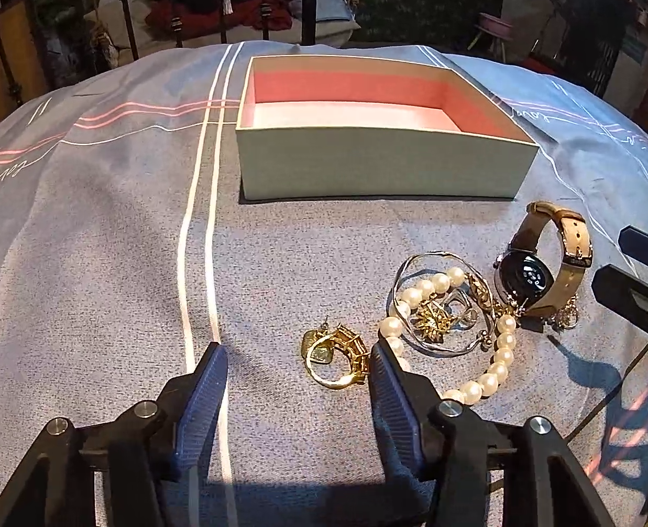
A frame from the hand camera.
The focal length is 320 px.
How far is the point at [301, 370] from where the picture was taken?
12.1 cm
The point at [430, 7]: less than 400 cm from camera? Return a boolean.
true
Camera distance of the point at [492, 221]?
18.9 cm
